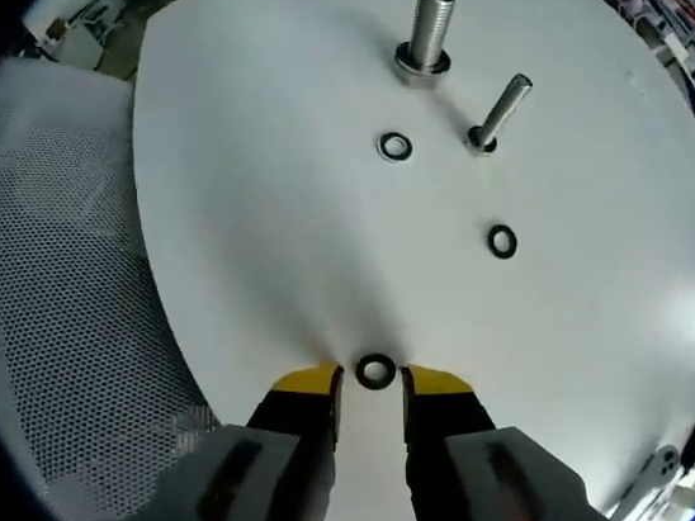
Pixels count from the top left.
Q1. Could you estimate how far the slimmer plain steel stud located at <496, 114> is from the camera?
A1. 103 millimetres, roughly.

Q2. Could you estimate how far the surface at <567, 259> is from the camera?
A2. 125 millimetres, roughly.

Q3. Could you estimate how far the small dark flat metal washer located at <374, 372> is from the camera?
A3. 124 millimetres, roughly.

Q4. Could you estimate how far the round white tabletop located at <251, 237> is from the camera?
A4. 134 millimetres, roughly.

